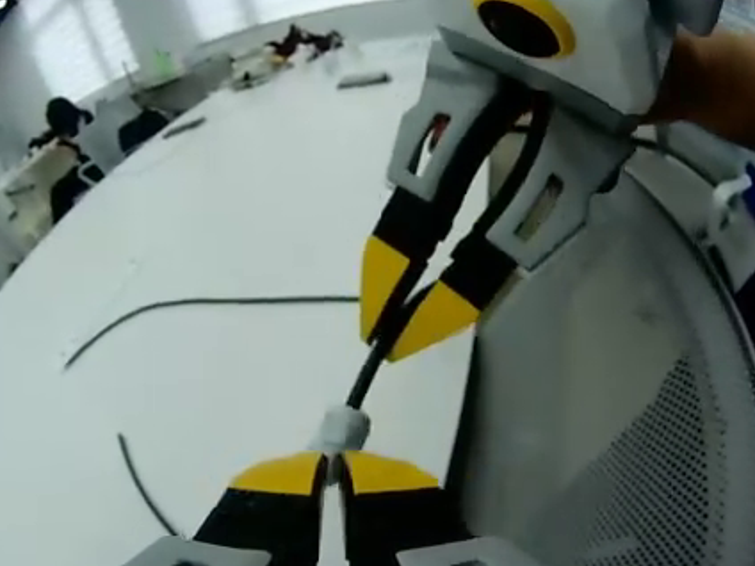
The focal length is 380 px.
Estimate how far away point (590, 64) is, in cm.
6.5
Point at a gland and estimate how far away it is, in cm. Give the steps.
Pixel: (339, 429)
Edge pixels: (322, 423), (365, 442)
Apparent size = √((365 - 322)² + (442 - 423)²) = 47 px
Real size ≈ 1.5 cm
Depth = focal length · real size / apparent size = 380 · 1.5 / 47 = 12.1 cm
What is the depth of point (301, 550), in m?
0.06
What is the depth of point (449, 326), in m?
0.13
